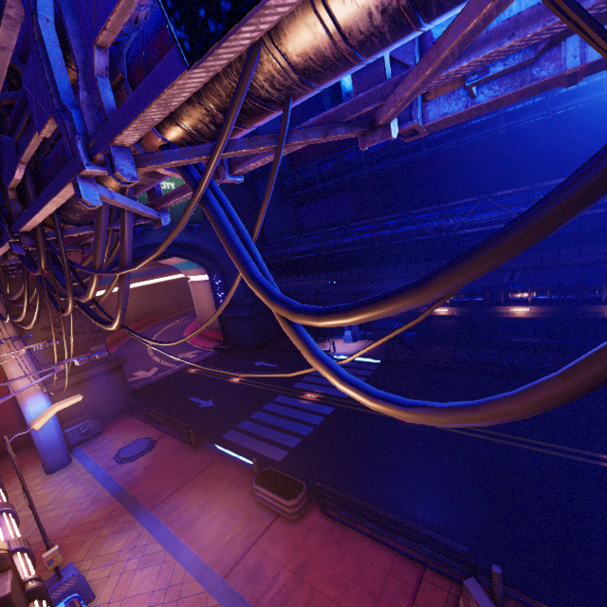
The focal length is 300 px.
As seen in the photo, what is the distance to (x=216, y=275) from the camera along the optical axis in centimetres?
3356

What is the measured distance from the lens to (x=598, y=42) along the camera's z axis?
3.84 ft

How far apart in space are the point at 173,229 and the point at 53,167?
3499mm

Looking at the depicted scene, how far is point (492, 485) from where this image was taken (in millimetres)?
11109

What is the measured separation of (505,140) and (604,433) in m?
35.0

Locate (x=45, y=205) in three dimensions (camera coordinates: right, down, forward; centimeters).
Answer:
(-394, -150, 464)

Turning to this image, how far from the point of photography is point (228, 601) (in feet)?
28.4

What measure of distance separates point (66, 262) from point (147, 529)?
10.8 meters

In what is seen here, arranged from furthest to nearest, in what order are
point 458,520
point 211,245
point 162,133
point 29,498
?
point 211,245, point 458,520, point 29,498, point 162,133

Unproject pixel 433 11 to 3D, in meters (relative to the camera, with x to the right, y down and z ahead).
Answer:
(0.91, -2.03, 2.11)

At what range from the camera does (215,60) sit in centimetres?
201

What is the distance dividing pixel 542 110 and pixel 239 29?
85.0 feet

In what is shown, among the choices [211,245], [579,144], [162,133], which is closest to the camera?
[162,133]

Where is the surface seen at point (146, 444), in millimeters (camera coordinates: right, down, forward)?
(-8946, 8027, 17297)

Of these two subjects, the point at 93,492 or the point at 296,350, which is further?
the point at 296,350

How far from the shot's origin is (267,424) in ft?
58.0

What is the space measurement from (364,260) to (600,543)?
23.0 meters

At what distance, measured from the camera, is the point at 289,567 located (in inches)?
366

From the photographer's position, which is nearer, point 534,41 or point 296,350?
point 534,41

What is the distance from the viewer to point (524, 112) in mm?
20641

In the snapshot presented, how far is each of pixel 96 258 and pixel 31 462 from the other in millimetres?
19563

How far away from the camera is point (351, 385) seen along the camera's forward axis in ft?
10.2

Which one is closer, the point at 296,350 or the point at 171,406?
the point at 171,406
